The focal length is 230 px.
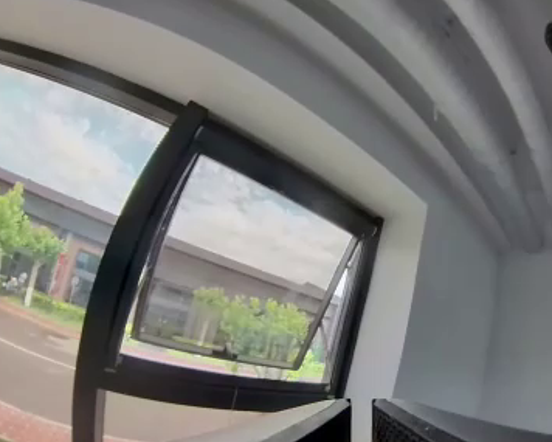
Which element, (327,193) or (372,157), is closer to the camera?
(372,157)

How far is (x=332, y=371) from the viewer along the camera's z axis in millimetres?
816

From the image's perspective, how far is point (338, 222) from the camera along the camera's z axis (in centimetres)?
97.9

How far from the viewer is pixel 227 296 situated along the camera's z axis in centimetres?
88.2

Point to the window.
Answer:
(247,281)

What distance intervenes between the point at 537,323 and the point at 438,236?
977 mm

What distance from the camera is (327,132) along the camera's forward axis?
0.722 m

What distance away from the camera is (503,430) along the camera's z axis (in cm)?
2.9

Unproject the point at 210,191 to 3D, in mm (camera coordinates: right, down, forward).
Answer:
(-238, -109, 910)

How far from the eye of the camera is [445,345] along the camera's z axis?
0.710m

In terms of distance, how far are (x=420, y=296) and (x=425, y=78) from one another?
2.448 feet

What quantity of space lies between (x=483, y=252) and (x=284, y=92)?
1.339m

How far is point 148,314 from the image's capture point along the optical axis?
0.763m

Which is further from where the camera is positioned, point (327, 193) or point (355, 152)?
point (327, 193)

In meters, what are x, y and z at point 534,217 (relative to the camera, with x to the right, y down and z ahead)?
(1.316, -0.124, 0.775)

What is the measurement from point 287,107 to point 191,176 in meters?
0.407

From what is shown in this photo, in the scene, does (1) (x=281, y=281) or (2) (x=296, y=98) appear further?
(1) (x=281, y=281)

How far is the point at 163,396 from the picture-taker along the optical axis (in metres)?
0.604
